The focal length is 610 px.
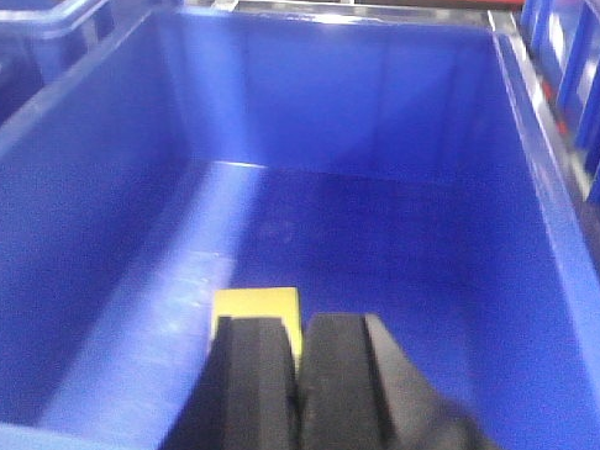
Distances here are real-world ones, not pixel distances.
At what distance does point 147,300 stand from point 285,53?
0.863 feet

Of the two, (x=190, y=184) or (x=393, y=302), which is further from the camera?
(x=190, y=184)

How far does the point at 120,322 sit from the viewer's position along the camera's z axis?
0.472 meters

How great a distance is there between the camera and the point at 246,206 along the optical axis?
23.63 inches

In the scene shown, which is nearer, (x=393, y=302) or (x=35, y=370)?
(x=35, y=370)

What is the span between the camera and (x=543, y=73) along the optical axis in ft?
2.708

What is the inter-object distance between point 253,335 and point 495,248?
1.172ft

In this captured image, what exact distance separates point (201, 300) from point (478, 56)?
326mm

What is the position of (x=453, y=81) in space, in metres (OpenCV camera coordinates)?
(0.143, -0.134, 0.564)

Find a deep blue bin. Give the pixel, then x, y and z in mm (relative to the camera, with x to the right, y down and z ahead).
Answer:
(373,89), at (71, -131, 582)

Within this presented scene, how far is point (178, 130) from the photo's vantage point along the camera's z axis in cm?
63.9

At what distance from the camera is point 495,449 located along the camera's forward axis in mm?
76

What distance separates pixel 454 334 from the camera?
467 millimetres

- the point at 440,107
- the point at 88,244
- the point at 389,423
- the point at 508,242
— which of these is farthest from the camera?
the point at 440,107

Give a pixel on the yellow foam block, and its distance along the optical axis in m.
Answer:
(259, 301), 0.426 m

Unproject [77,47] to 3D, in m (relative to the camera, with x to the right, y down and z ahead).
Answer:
(-0.185, -0.148, 0.502)

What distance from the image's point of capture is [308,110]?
607mm

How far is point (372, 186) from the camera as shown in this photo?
24.72 inches

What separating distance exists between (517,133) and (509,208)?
50 millimetres
